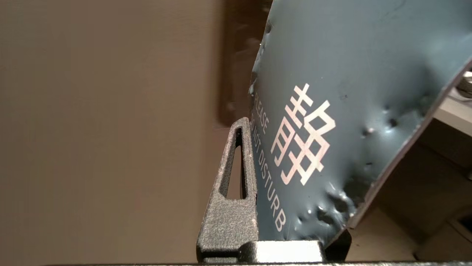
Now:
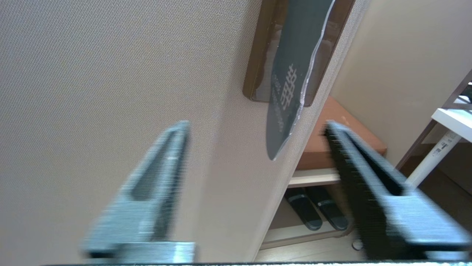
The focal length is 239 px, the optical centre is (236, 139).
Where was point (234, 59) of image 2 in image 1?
[204, 96]
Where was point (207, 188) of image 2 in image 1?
[200, 203]
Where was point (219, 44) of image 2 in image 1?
[189, 87]
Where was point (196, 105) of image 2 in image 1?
[179, 138]
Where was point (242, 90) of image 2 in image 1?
[216, 119]
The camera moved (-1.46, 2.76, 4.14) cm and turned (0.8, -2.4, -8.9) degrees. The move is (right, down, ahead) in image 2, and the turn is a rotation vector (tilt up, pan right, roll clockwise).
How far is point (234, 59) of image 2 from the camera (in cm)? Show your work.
Same point in image 1: (204, 96)
Lens distortion: small
With the camera's turn undone = (204, 96) rotated by (-0.8, 2.4, 8.9) degrees = (221, 96)
Shift in y = 96 − 59 = 37 px
Pixels from centre = 96 − 139 = -43 px
Depth = (focal length × move down − pixels from centre × move ahead) ÷ shift = (239 × 2.76 − (-43) × 4.14) ÷ 37 = (659.64 − (-178.02)) ÷ 37 = 837.66 ÷ 37 = 22.6 cm
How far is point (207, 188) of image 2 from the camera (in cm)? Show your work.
Same point in image 1: (200, 203)
Lens distortion: small
With the camera's turn undone = (200, 203) rotated by (-0.8, 2.4, 8.9) degrees = (200, 201)
Shift in y = 201 − 188 = 13 px
Pixels from centre = 201 − 139 = 62 px
Depth = (focal length × move down − pixels from centre × move ahead) ÷ shift = (239 × 2.76 − 62 × 4.14) ÷ 13 = (659.64 − 256.68) ÷ 13 = 402.96 ÷ 13 = 31.0 cm
